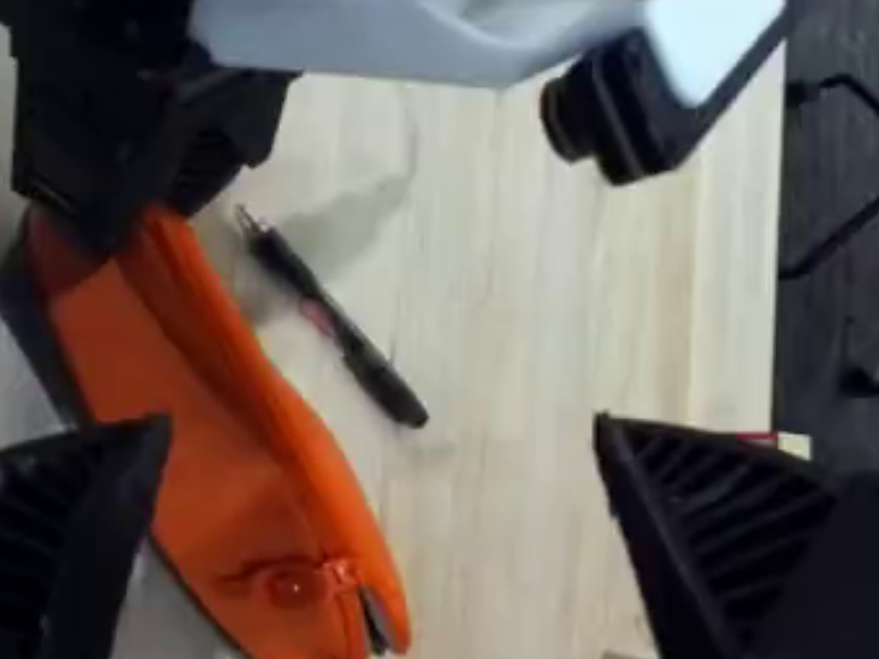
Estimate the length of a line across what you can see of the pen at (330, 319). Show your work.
Actual size ≈ 14.1 cm
Endpoints: (237, 208), (420, 427)
Size in pixels = √((420 − 237)² + (427 − 208)²) = 285 px
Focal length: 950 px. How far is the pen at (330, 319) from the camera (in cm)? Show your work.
Distance from the camera = focal length × actual size ÷ size in pixels = 950 × 14.1 ÷ 285 = 47.0 cm
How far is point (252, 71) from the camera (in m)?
0.270
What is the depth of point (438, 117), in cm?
51.1
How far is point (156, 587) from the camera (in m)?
0.410
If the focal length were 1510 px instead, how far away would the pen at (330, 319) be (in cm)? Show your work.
Distance from the camera = focal length × actual size ÷ size in pixels = 1510 × 14.1 ÷ 285 = 74.7 cm
